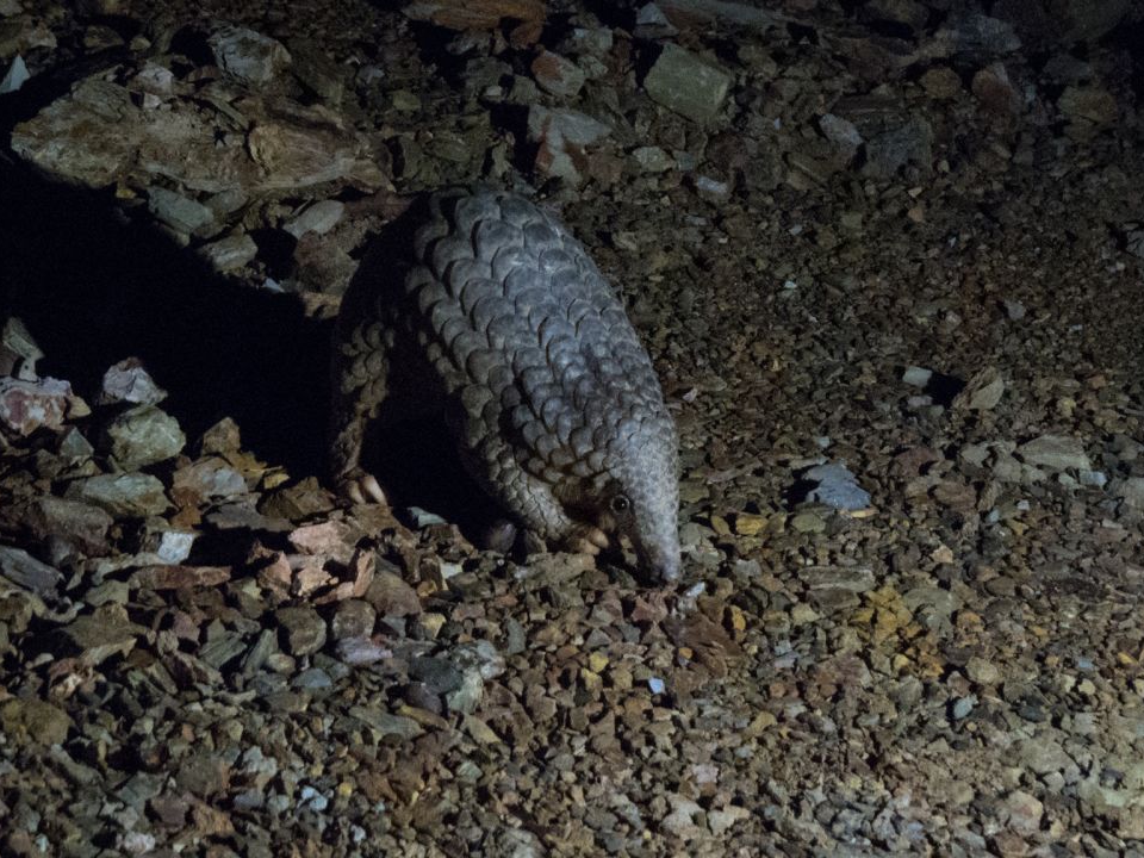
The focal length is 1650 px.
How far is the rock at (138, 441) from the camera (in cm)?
402.3
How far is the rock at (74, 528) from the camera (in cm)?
372.5
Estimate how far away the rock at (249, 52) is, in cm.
545.7
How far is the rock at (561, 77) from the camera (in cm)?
571.1
